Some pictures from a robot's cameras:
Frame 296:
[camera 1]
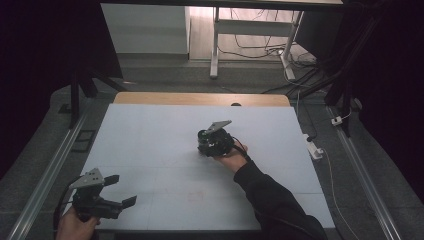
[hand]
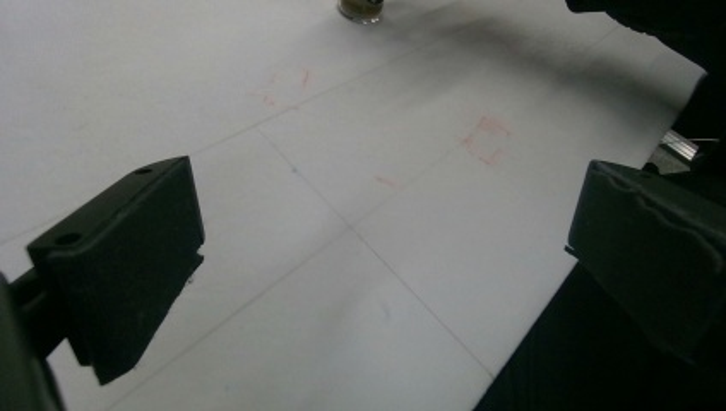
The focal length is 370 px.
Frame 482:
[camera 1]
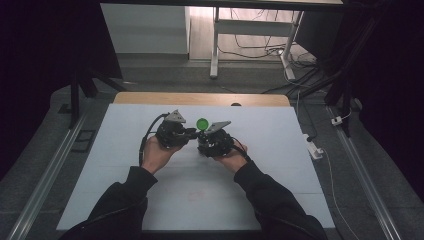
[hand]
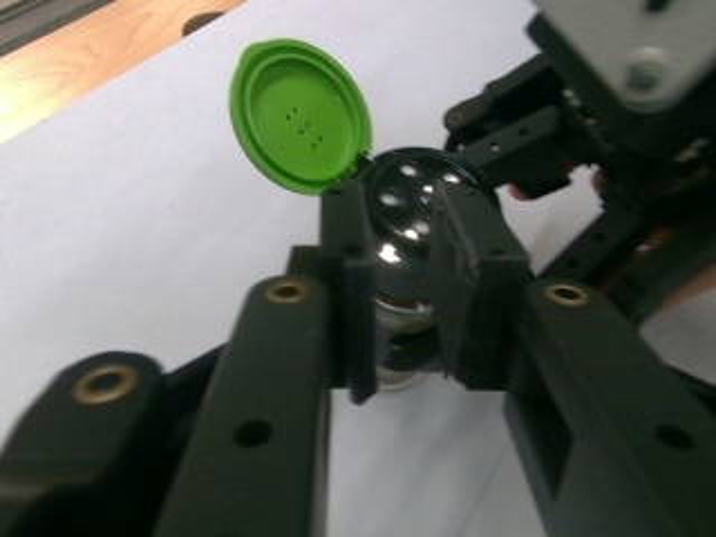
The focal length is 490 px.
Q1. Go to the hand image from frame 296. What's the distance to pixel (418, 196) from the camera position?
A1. Its depth is about 23.8 cm.

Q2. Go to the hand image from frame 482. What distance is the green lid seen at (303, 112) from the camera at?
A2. Around 12.7 cm.

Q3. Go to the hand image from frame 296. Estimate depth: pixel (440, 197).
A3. Maybe 24.1 cm.

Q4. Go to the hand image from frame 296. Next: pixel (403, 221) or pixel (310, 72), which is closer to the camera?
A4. I'd say pixel (403, 221).

